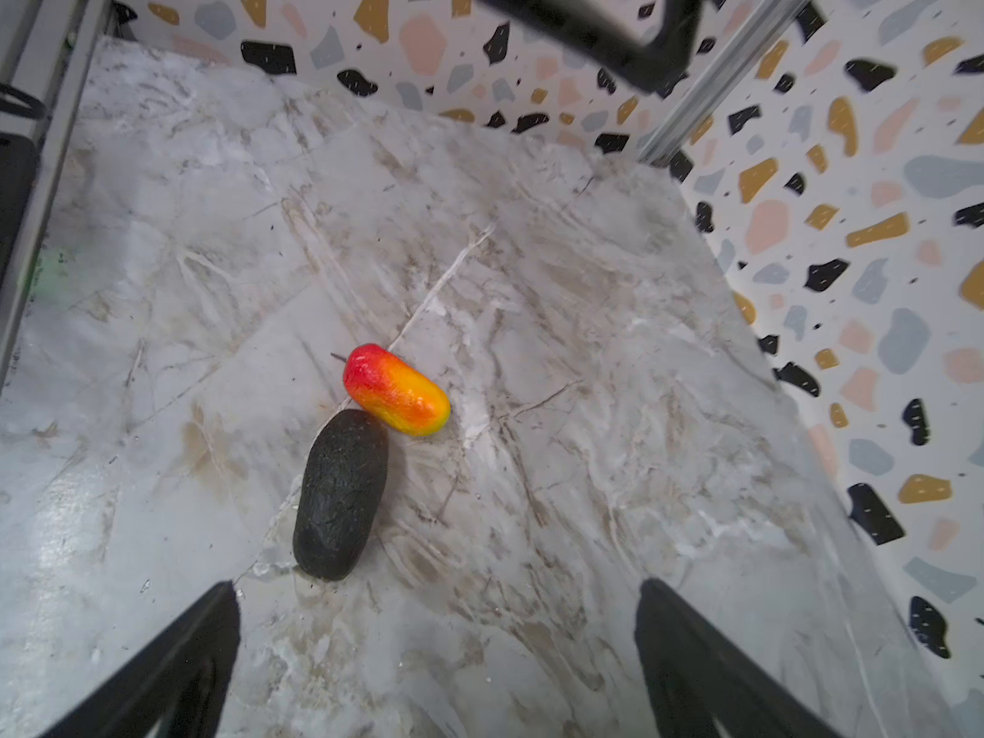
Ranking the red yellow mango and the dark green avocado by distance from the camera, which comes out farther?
red yellow mango
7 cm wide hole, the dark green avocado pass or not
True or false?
True
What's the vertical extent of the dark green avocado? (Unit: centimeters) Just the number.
4.7
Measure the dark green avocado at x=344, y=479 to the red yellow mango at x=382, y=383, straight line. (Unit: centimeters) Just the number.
6.9
